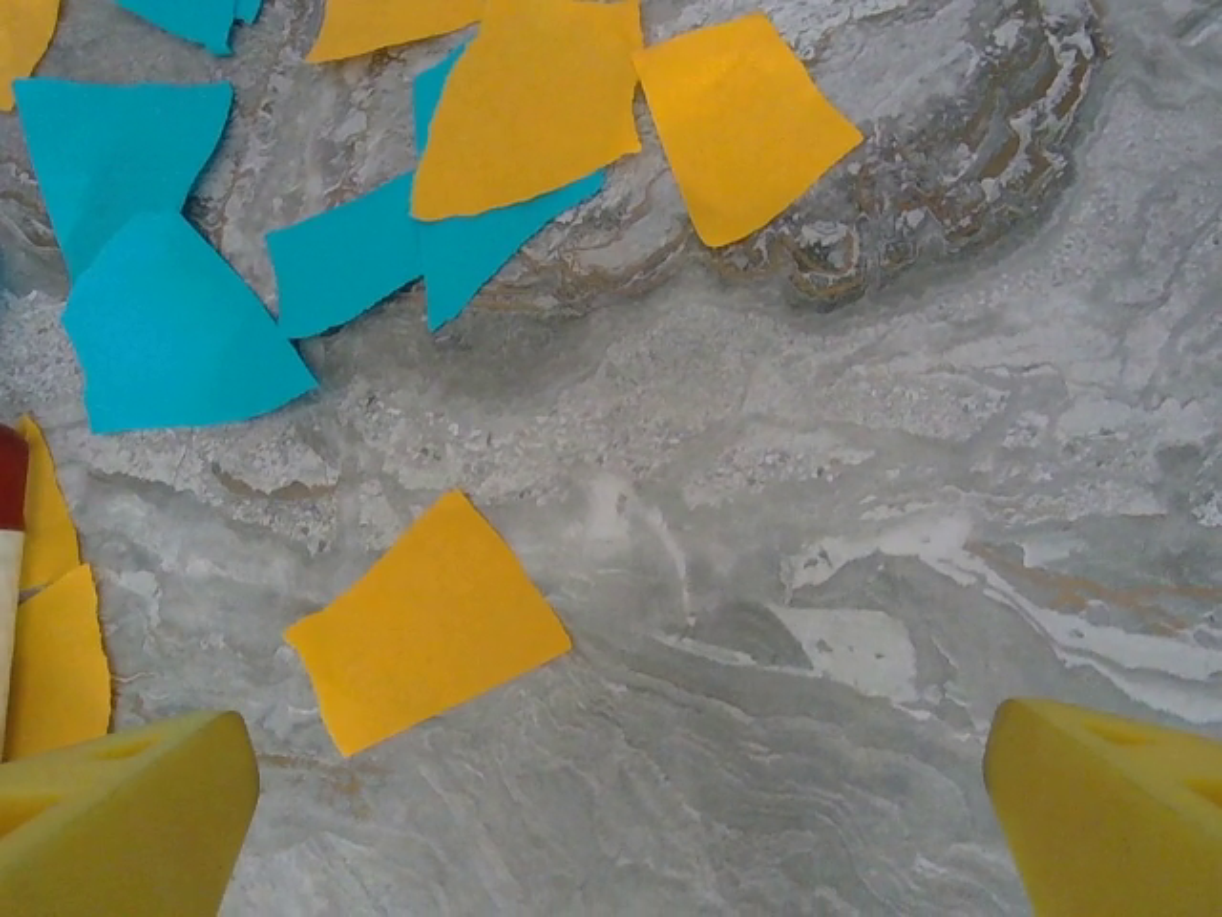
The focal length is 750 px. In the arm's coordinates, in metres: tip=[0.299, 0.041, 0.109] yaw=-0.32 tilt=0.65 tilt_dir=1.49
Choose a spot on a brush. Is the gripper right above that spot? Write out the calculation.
Brush: at (14, 453)
Where the gripper would land: (689, 672)
Error right in the image ≈ -0.190 m
Error up in the image ≈ 0.062 m
Image right, in the arm's axes = (cos(yaw), sin(yaw)) = (cos(-0.32), sin(-0.32)) = (0.949, -0.315)
Image up, in the arm's axes = (-sin(yaw), cos(yaw)) = (0.315, 0.949)
Move = error right × image right + error up × image up = -0.190 × (0.949, -0.315) + 0.062 × (0.315, 0.949) = (-0.161, 0.119) m
Goal = tip + move = (0.299, 0.041) + (-0.161, 0.119) = (0.138, 0.160) m
Distance to move = √((-0.161)² + 0.119²) = 0.200 m
Lined up (within 0.02 m)? 0.200 ≥ 0.02, so no
